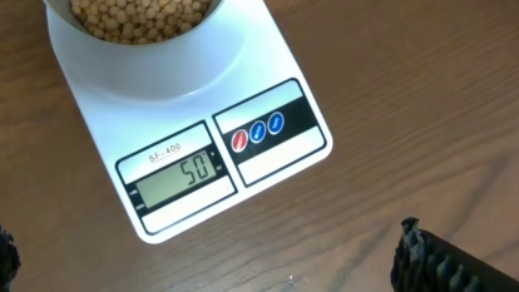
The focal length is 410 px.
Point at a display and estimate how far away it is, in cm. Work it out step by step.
Position in the image: (188, 172)
Edges: (140, 195), (210, 162)
Apparent size = sqrt((210 - 140)**2 + (195 - 162)**2) = 77 px
True size ~ 5.2 cm
Depth = focal length * true size / apparent size = 410 * 5.2 / 77 = 27.7 cm
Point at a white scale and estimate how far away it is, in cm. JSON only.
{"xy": [199, 147], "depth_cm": 28.1}
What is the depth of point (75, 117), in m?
0.298
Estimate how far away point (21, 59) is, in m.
0.303
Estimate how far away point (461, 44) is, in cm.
33.5
